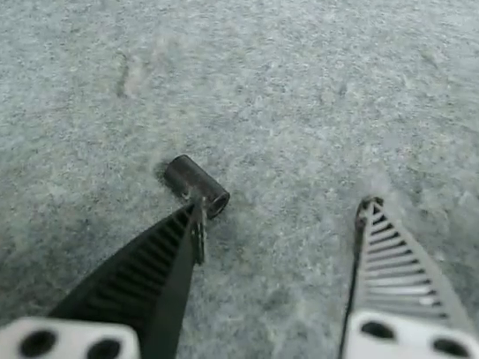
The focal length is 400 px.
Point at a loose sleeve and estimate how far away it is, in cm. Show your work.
Location: (196, 186)
Opposite edges: (169, 164), (222, 210)
Span in pixels = √((222 − 169)² + (210 − 164)²) = 70 px
Physical span ≈ 3.7 cm
Depth = focal length × physical span / span in pixels = 400 × 3.7 / 70 = 21.1 cm
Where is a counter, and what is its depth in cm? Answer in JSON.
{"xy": [344, 68], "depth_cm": 28.0}
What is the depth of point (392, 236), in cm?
10.5
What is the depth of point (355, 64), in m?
0.28
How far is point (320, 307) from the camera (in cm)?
17.7
